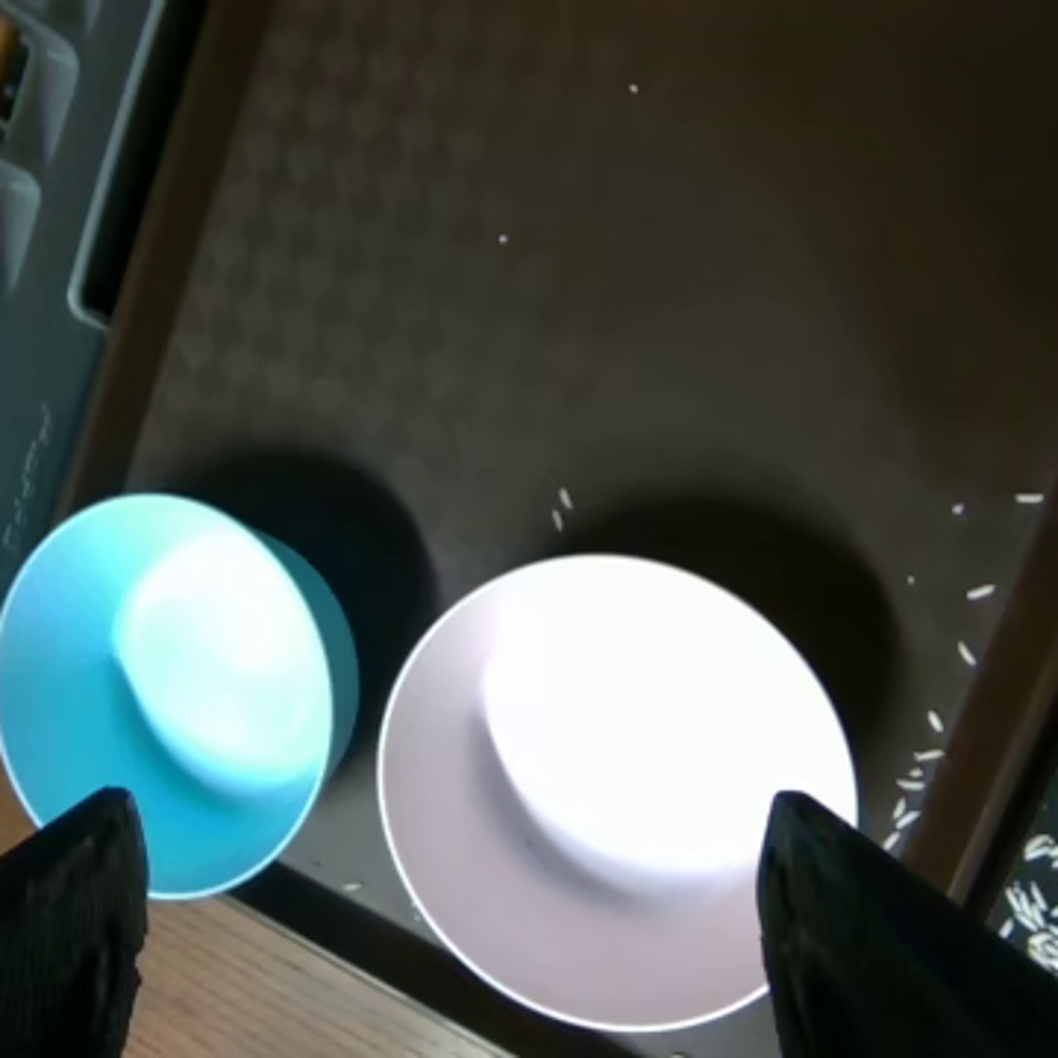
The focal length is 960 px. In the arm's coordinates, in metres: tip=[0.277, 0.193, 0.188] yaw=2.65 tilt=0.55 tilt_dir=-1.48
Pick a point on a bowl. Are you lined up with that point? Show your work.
Bowl: pixel (609, 715)
Spot straight below the gripper: (652, 664)
Gap right in the image: about -0.011 m
Gap up in the image: about -0.015 m
Image right, in the arm's axes = (cos(yaw), sin(yaw)) = (cos(2.65), sin(2.65)) = (-0.882, 0.472)
Image up, in the arm's axes = (-sin(yaw), cos(yaw)) = (-0.472, -0.882)
Move = gap right * image right + gap up * image up = -0.011 * (-0.882, 0.472) + (-0.015) * (-0.472, -0.882) = (0.017, 0.008) m
New position = tip + move = (0.277, 0.193) + (0.017, 0.008) = (0.294, 0.201) m
Distance to move = sqrt(0.017^2 + 0.008^2) = 0.019 m
Lined up (within 0.02 m)? 0.019 < 0.02, so yes
